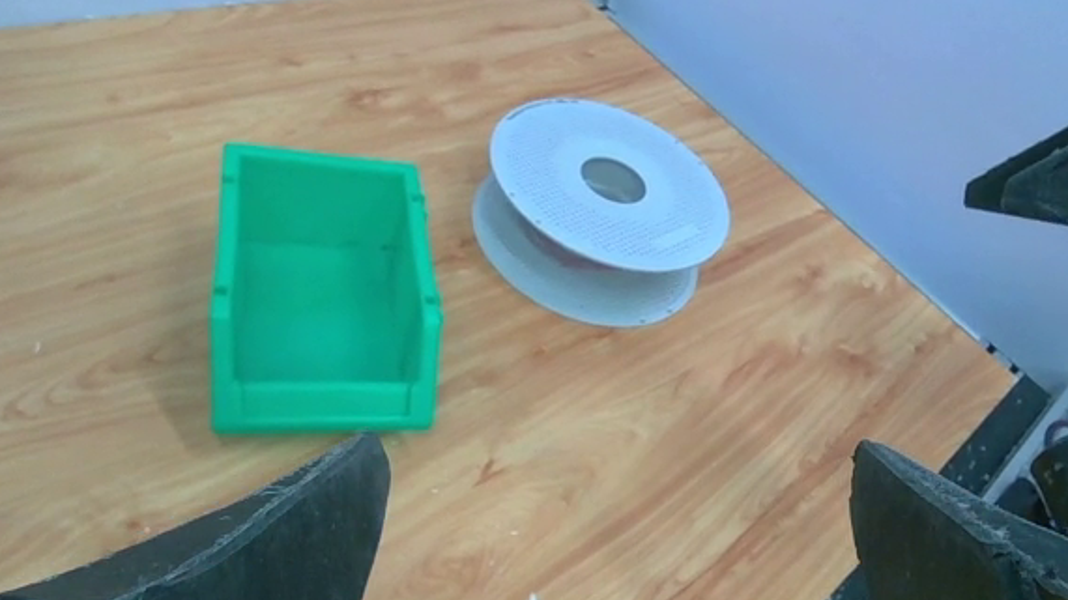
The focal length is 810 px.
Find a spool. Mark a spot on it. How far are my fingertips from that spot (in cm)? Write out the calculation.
Where the fingertips would meet: pixel (614, 457), depth ≈ 14.9 cm
Spool: pixel (599, 210), depth ≈ 61.0 cm
Forward = object depth - fingertip depth = 61.0 - 14.9 = 46.1 cm
Right of the fingertips ≈ -1.6 cm
Down from the fingertips ≈ -13.2 cm
Total distance = sqrt(forward^2 + right^2 + down^2) = sqrt(46.1^2 + (-1.6)^2 + (-13.2)^2) = 48.0 cm
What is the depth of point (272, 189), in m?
0.522
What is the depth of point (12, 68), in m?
0.580
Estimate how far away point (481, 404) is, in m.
0.543
